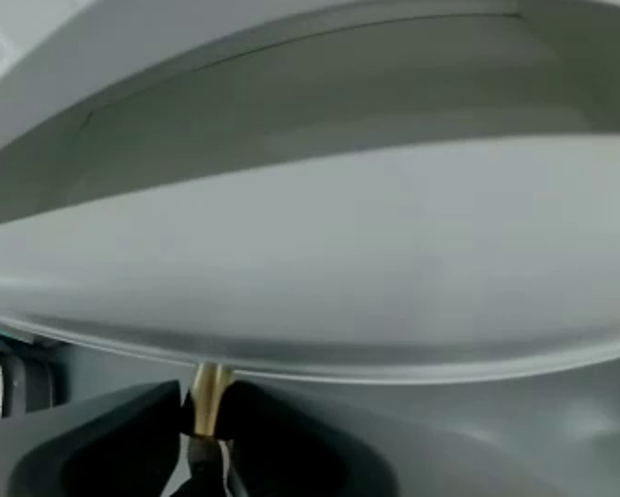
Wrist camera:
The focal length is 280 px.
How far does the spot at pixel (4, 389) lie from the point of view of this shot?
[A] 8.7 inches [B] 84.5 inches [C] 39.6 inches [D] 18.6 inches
[D] 18.6 inches
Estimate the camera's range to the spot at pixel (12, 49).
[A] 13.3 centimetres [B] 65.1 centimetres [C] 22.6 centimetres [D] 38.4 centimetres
[C] 22.6 centimetres
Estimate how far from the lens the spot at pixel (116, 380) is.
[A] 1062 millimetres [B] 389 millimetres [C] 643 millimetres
[C] 643 millimetres
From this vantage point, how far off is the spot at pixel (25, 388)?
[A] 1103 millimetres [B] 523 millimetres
[B] 523 millimetres
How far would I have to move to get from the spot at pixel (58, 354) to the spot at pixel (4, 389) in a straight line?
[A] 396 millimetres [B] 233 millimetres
[B] 233 millimetres
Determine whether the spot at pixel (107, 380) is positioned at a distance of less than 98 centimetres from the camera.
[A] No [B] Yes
[B] Yes
